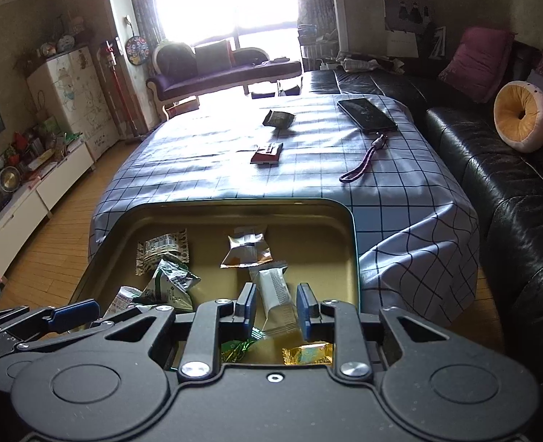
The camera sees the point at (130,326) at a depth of 73 mm.
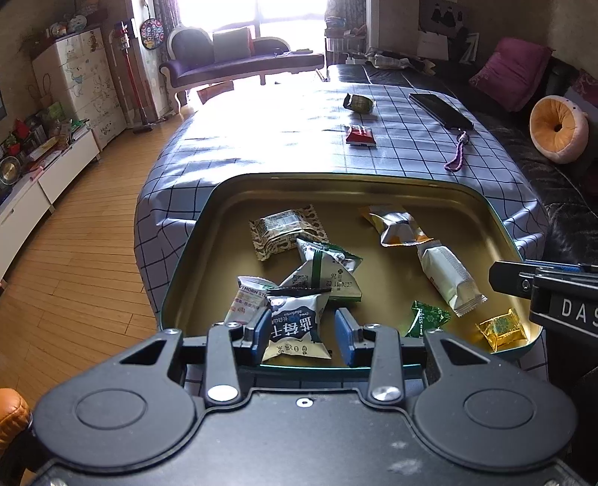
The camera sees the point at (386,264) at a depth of 252 mm.
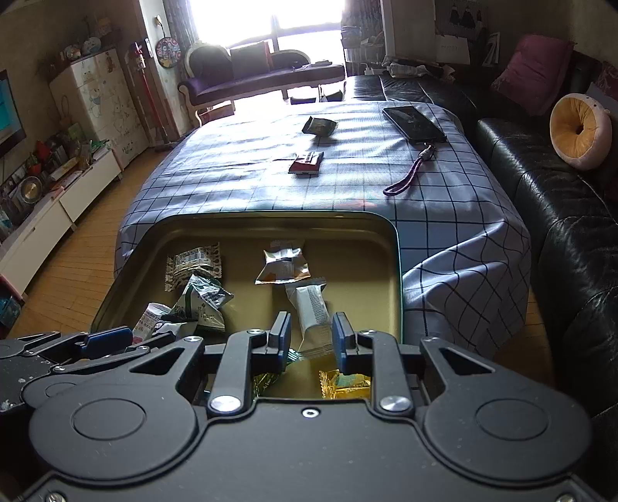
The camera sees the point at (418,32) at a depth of 1688 mm.
